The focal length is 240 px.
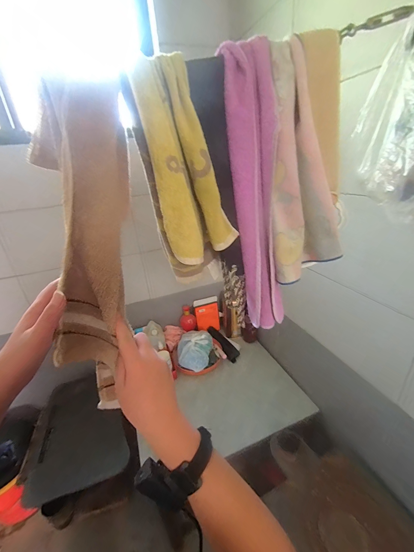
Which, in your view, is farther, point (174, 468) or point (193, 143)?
point (193, 143)

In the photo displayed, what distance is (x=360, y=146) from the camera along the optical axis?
577 mm

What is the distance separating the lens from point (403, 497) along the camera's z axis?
0.813 m

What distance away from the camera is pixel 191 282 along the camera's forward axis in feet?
4.994

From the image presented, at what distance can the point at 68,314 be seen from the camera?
331 millimetres

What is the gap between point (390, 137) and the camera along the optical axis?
514 millimetres

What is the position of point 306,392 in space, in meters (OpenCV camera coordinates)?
(0.469, 0.553, 1.148)

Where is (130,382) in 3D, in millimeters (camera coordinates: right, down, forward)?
(-98, 137, 313)

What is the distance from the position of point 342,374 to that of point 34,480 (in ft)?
4.554

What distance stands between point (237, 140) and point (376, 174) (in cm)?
36.9

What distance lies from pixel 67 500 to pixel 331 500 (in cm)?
95.3

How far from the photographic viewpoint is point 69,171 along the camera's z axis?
0.986 ft

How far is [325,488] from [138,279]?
123.6cm

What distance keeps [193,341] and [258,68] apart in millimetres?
1218

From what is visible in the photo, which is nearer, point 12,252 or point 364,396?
point 364,396

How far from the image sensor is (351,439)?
3.134ft

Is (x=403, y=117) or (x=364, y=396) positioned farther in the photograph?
(x=364, y=396)

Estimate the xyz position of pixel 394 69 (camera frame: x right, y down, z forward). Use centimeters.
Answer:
(38.7, -42.5, 49.9)

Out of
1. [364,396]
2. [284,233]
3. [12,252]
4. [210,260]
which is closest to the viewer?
[284,233]

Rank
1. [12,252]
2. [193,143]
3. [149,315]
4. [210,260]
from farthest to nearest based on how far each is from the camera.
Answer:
[149,315]
[12,252]
[210,260]
[193,143]

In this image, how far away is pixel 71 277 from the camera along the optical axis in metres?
0.338

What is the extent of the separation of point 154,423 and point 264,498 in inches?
34.93

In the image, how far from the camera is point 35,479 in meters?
1.038
